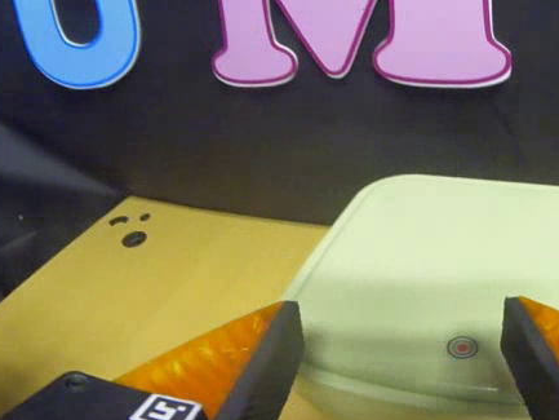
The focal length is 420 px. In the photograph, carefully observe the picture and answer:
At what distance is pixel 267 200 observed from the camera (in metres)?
0.695

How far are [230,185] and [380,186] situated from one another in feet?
1.388

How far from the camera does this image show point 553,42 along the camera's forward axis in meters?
0.304

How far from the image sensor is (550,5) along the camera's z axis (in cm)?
27.9

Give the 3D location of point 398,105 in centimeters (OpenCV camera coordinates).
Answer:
(13.0, -13.1, 43.2)

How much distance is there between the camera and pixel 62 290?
674 millimetres

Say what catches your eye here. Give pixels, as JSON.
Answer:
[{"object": "closed lid", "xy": [473, 266]}]

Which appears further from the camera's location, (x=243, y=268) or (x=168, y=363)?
(x=243, y=268)

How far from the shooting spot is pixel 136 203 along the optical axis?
2.990ft

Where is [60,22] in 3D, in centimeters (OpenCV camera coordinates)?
(-36.1, -28.6, 50.9)

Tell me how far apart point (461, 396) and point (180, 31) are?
0.503 metres

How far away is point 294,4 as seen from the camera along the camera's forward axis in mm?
383

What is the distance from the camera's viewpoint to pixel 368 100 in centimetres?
44.2

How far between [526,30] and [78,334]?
29.61 inches

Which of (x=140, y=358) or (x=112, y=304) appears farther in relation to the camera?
(x=112, y=304)

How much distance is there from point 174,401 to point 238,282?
21.76 inches

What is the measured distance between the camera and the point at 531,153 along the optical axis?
1.352ft

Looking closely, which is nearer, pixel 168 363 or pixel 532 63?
pixel 168 363
